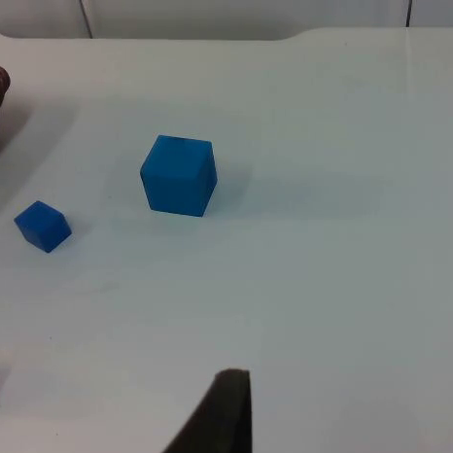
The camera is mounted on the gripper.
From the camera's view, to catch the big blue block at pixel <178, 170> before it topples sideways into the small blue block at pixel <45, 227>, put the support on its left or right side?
left

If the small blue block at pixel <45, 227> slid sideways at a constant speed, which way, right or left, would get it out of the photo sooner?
left

